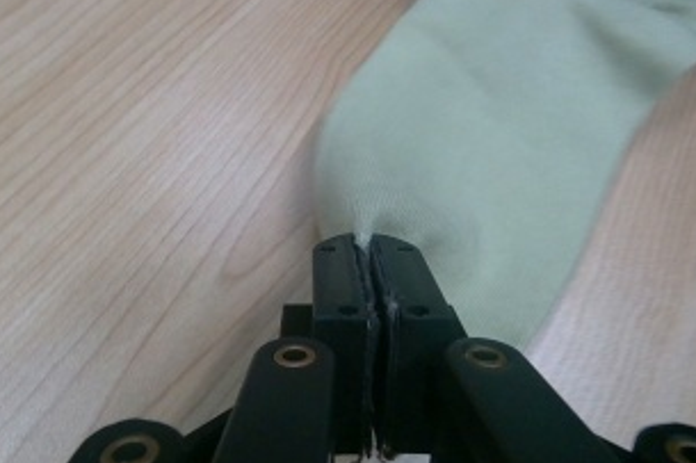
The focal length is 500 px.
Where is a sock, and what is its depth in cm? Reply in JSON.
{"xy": [503, 135], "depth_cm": 14.2}
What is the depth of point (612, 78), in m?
0.16
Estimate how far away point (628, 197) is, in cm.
14.6
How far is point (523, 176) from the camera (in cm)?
13.5
